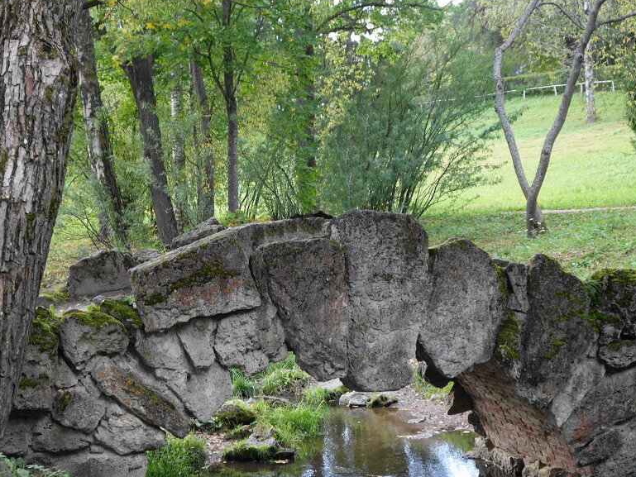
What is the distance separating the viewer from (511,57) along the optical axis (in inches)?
1024

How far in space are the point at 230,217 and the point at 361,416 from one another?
4142 millimetres

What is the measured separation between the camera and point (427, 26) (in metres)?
15.9

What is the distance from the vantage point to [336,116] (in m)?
15.1

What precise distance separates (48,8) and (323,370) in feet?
10.7

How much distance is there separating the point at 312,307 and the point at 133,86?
8.53 metres

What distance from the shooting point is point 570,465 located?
6827 millimetres

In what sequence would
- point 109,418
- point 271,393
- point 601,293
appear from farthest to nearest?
point 271,393 → point 601,293 → point 109,418

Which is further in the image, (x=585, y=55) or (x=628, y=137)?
(x=628, y=137)

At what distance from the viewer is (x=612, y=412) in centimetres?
650

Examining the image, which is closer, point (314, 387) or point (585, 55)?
point (314, 387)

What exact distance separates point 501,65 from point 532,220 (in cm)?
341

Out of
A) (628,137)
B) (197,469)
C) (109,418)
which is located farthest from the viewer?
(628,137)

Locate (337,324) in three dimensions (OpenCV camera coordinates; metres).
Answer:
(0.16, 0.68, 5.69)

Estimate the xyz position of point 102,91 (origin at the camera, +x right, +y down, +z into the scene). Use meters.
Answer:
(-5.18, -3.54, 17.32)

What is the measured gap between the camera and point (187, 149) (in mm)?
12307

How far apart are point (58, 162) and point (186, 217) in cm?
798

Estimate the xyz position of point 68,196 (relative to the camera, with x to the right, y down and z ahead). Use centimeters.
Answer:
(-418, -70, 1197)

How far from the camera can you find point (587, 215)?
1525 cm

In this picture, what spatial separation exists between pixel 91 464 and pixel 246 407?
4651mm

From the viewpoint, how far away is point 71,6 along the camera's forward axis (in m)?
4.33

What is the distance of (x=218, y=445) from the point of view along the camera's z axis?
882 cm
